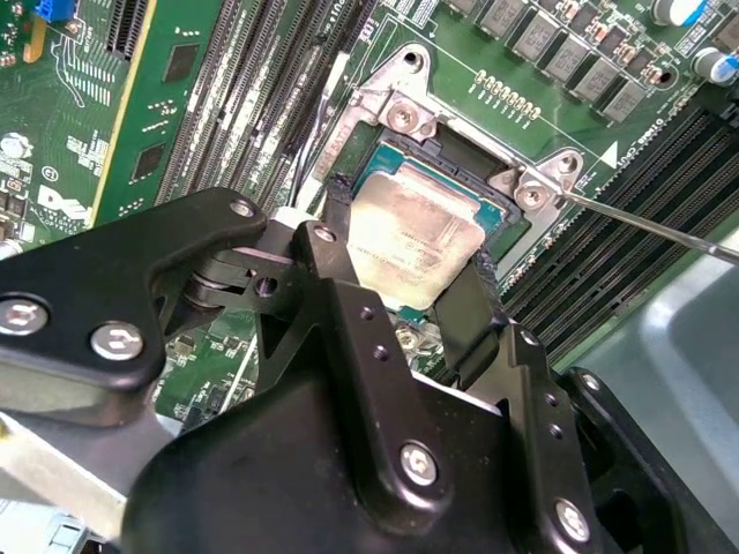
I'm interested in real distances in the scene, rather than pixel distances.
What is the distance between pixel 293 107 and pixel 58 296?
8.7 cm

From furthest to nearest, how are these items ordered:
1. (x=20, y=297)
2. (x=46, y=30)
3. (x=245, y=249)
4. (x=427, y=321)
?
(x=427, y=321) → (x=46, y=30) → (x=245, y=249) → (x=20, y=297)

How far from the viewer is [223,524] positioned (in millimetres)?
51

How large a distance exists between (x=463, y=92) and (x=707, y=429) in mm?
121

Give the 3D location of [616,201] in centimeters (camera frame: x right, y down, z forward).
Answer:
(7.8, -2.3, 14.2)

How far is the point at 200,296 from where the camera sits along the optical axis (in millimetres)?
102

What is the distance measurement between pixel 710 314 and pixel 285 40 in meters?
0.16

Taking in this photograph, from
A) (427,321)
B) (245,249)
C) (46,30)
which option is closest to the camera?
(245,249)

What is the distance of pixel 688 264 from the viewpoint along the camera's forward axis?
0.16 m

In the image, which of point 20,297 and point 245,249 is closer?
point 20,297

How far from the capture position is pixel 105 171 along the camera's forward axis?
110 millimetres

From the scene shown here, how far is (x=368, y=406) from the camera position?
6.6 centimetres

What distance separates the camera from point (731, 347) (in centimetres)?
13.8

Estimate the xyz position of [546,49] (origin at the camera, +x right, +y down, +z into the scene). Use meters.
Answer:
(0.045, -0.057, 0.115)

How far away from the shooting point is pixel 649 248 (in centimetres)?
15.1

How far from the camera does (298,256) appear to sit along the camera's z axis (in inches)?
4.20

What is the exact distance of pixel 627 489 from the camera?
0.298 feet

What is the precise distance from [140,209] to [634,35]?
147mm

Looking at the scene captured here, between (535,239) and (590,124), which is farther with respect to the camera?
(535,239)

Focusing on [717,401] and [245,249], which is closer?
[245,249]

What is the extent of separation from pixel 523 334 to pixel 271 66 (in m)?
0.10

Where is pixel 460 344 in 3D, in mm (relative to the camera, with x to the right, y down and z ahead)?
(26, 20, 131)

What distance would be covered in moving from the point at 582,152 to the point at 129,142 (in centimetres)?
12.5
